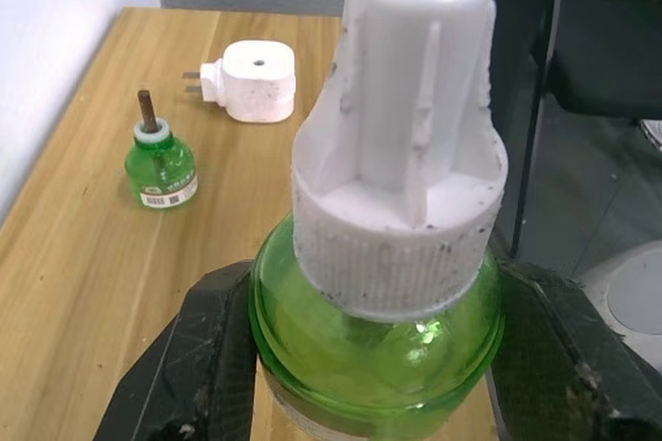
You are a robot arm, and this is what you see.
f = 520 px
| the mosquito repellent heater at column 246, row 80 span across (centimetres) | 8 |
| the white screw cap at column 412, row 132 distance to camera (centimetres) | 6 |
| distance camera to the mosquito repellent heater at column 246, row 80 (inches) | 15 |
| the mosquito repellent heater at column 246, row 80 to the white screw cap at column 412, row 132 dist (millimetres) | 349 |
